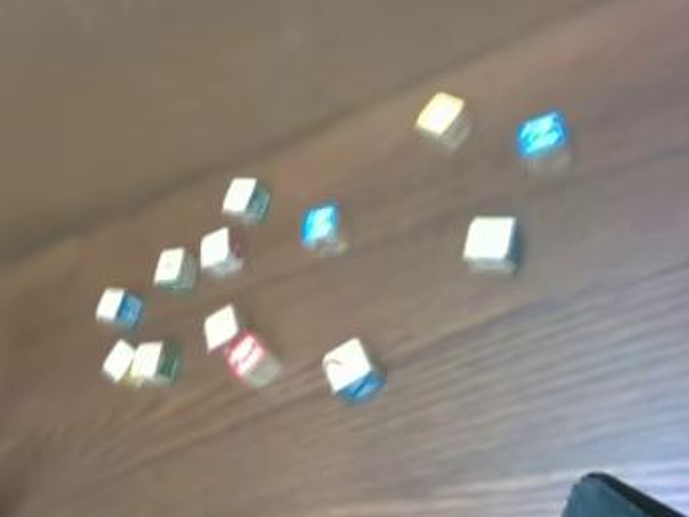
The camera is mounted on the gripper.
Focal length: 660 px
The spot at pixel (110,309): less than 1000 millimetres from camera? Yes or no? yes
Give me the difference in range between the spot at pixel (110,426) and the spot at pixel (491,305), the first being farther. The spot at pixel (110,426) is farther by 116 millimetres.
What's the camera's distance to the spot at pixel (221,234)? Somewhere near 626 millimetres.
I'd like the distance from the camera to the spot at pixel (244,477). Around 527 millimetres.
